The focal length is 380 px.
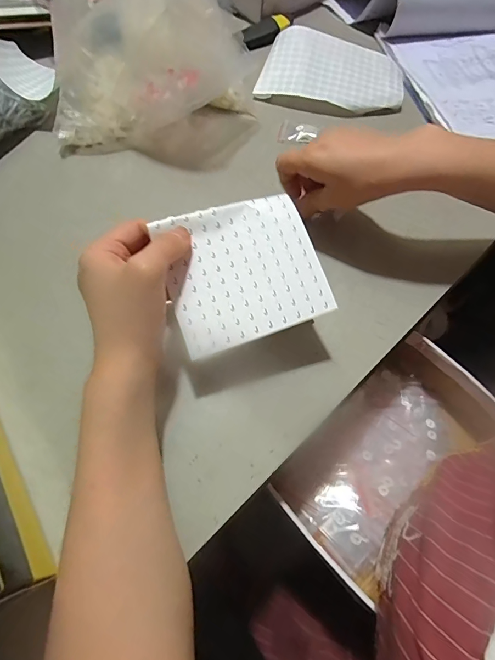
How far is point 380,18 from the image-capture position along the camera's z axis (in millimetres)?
575

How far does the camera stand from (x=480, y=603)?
18.5 cm

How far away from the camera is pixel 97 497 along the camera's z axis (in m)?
0.229

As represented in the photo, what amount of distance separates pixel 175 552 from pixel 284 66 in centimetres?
57.2

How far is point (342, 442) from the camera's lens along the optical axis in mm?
414

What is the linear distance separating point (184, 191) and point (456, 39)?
530 millimetres

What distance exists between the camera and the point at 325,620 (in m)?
0.414

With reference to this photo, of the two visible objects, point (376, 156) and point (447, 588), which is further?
point (376, 156)

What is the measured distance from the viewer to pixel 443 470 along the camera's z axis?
0.310m

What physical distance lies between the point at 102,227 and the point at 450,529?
1.335 ft

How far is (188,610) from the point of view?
0.791ft

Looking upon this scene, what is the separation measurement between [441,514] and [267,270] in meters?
0.213

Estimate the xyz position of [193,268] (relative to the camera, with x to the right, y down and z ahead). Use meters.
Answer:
(-0.044, -0.050, 0.303)

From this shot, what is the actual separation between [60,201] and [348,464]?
42.7cm

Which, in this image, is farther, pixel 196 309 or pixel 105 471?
pixel 196 309

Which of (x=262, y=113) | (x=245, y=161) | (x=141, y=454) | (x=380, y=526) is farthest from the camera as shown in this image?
(x=262, y=113)

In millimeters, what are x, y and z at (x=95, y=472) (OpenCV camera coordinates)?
(-92, 85, 233)

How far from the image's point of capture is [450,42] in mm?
574

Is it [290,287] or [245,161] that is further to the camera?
[245,161]

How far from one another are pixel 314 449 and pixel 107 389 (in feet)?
0.824

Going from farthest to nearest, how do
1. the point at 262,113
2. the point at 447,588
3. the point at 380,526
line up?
the point at 262,113 → the point at 380,526 → the point at 447,588

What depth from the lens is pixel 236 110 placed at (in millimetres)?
486

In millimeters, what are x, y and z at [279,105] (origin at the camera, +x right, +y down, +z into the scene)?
(44, -306, 496)
